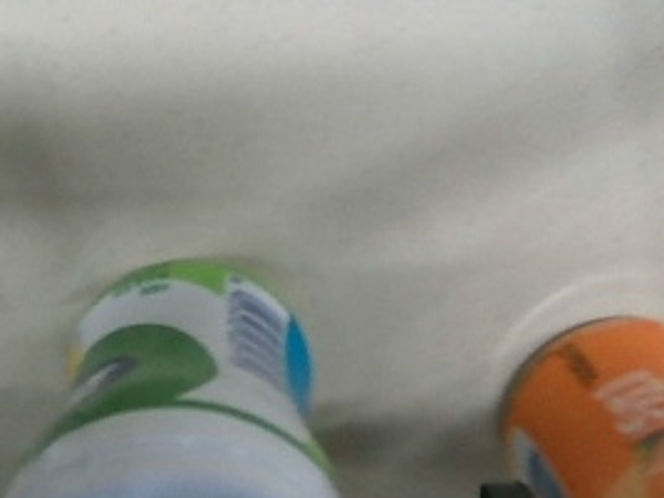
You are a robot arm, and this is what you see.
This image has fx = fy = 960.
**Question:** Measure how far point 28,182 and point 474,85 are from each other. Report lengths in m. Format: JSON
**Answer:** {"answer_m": 0.091}

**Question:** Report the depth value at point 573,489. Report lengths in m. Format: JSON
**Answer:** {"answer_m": 0.178}

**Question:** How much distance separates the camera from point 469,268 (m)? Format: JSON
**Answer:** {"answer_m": 0.204}

